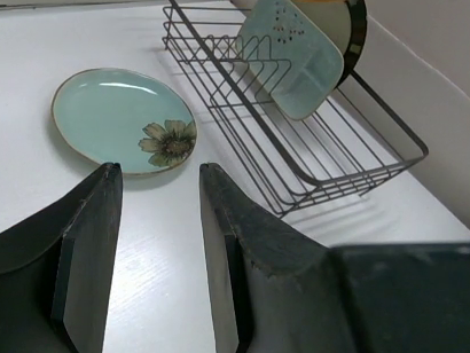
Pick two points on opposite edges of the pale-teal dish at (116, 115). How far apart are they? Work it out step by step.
Physical size ≈ 19.3 cm
Opposite edges: (56, 95), (193, 145)
Size in the image = √((193 - 56)² + (145 - 95)²) = 146 px
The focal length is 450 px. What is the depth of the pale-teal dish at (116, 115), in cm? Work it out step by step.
Distance from the camera = focal length · physical size / size in the image = 450 · 19.3 / 146 = 59.5 cm
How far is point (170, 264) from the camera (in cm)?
48.5
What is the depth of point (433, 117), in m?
0.759
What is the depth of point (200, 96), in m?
0.715
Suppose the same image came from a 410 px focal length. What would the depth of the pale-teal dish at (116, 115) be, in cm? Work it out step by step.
Distance from the camera = focal length · physical size / size in the image = 410 · 19.3 / 146 = 54.2 cm
